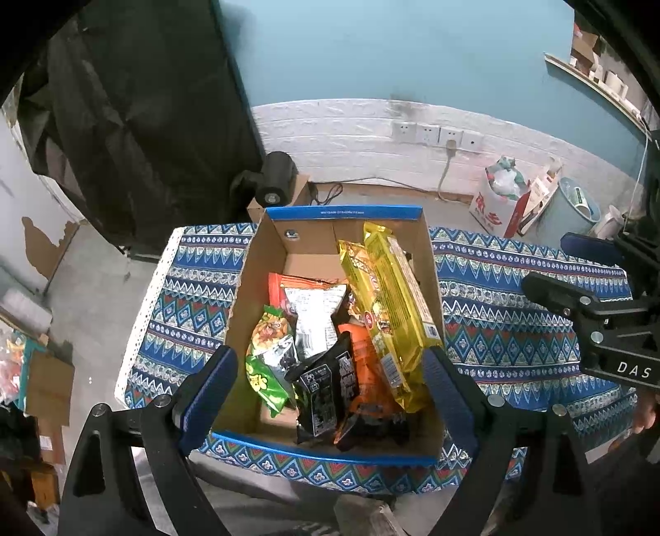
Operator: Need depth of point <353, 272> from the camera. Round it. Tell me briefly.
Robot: The range from the camera to point <353, 272> is 30 cm.
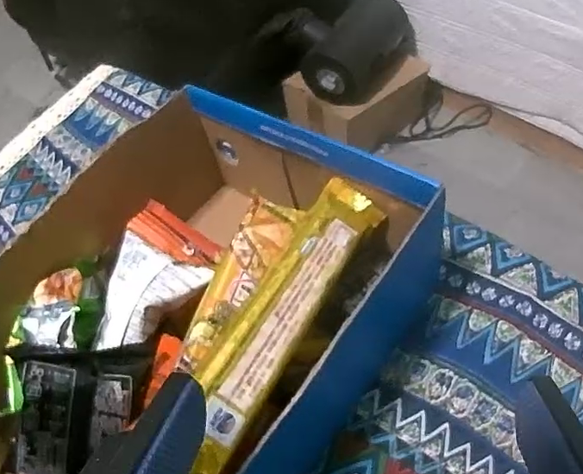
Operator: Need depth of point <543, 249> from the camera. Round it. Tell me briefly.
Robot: The range from the camera to point <543, 249> is 82 cm.
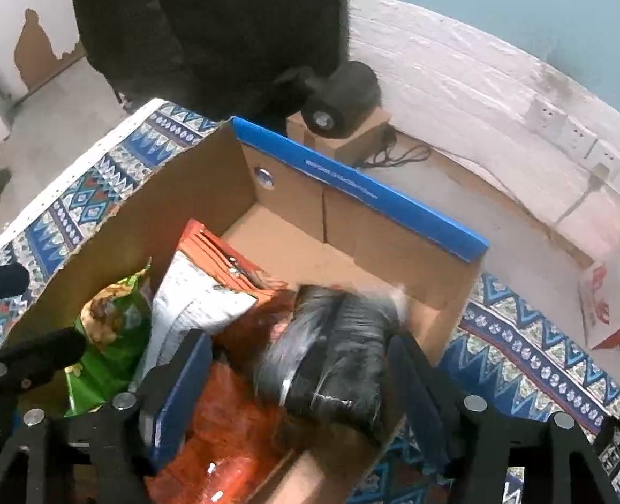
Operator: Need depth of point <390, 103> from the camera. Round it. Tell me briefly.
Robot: The range from the camera to point <390, 103> is 85 cm.
